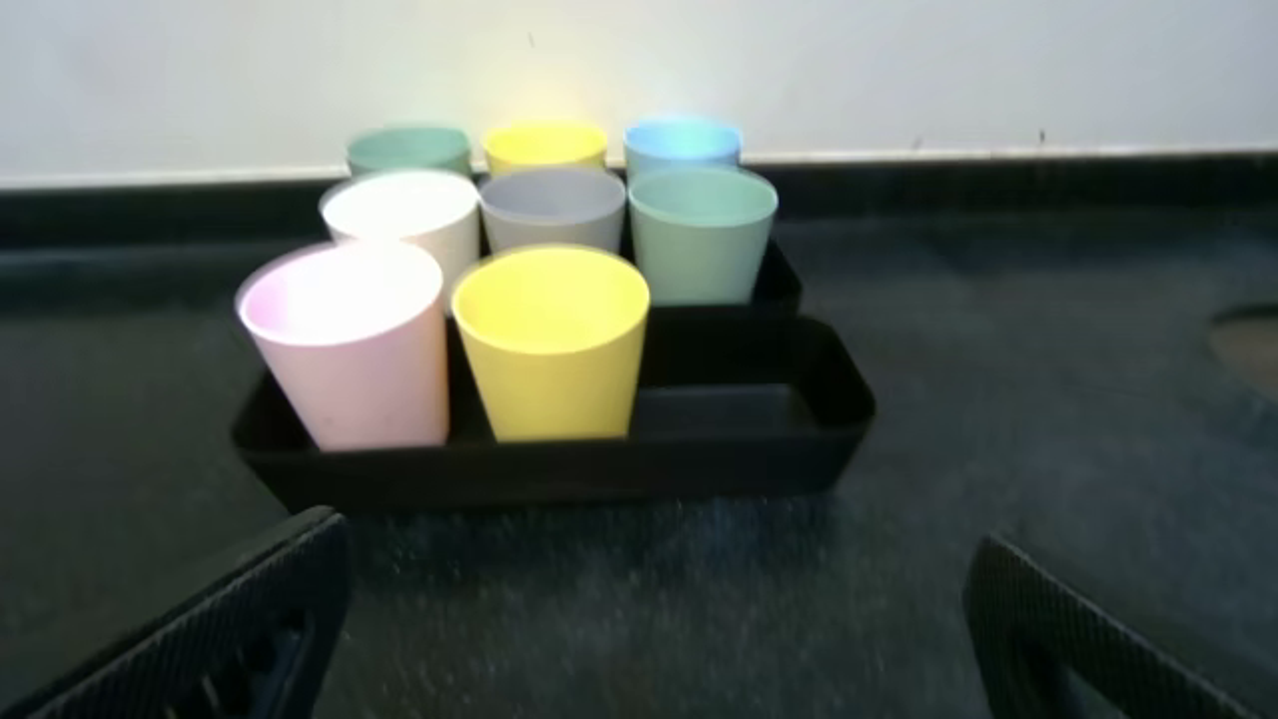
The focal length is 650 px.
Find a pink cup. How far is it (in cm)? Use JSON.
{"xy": [340, 308], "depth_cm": 28.0}
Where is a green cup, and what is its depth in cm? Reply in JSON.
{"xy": [703, 252], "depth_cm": 31.4}
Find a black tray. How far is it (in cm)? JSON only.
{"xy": [755, 400], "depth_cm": 33.6}
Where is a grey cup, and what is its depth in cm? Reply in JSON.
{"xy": [548, 202], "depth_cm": 35.7}
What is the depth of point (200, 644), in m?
0.074
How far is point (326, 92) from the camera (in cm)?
43.5
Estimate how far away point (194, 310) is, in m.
0.413
